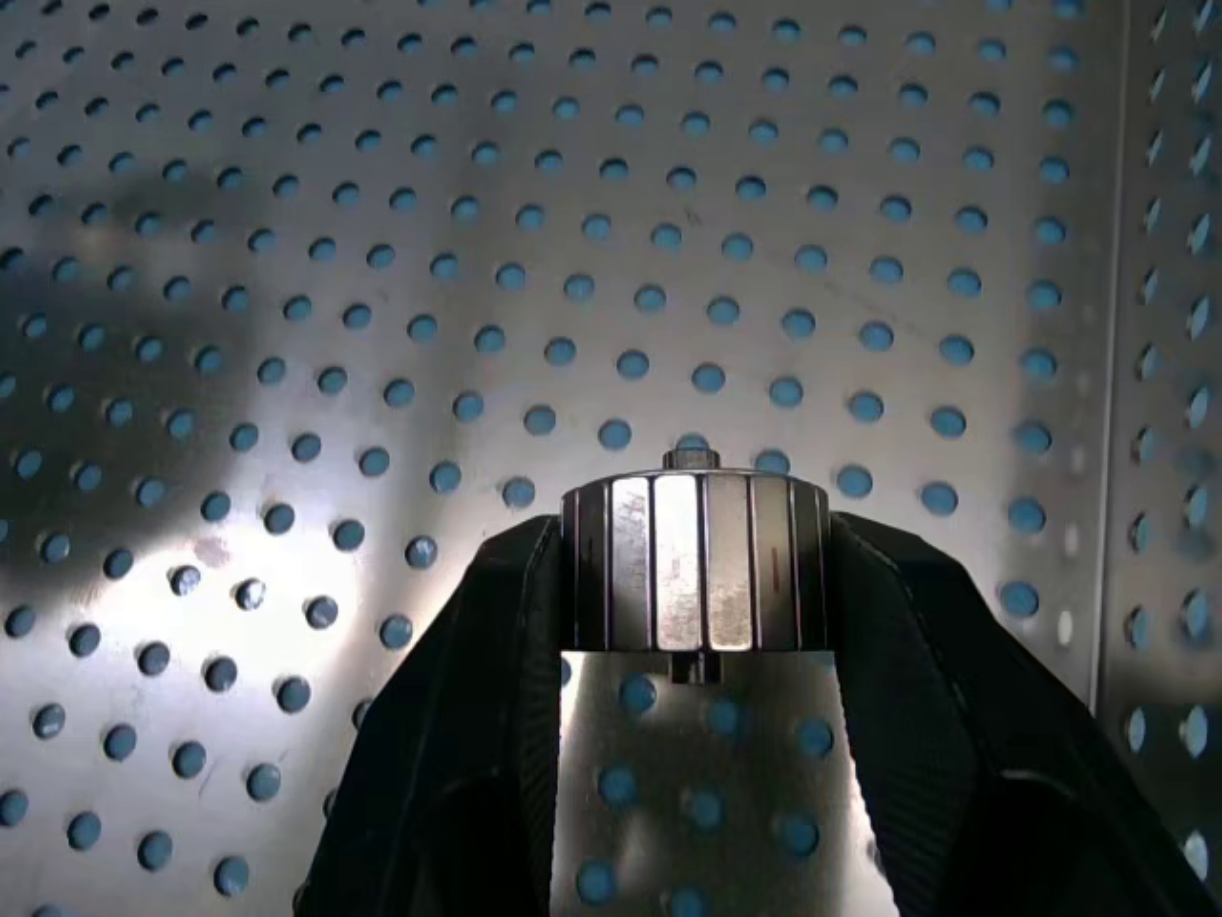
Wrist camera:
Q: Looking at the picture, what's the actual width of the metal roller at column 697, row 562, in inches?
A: Around 1.3 in across.
